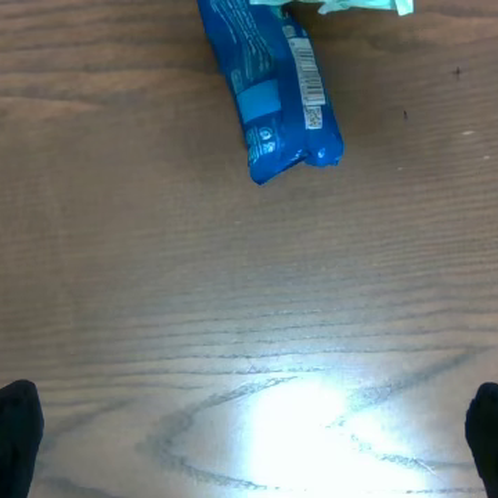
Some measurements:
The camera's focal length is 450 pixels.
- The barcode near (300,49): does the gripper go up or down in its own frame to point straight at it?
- Move up.
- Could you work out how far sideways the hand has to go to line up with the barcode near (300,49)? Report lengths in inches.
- It's 1.0 in to the right.
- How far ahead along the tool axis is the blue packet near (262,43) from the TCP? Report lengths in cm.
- Roughly 18.6 cm.
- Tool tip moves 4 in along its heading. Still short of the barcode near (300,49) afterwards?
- yes
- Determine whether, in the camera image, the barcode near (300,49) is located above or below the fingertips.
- The barcode near (300,49) appears above the fingertips in the camera image.
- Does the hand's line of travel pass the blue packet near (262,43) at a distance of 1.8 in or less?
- no
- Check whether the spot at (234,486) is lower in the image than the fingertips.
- Yes.
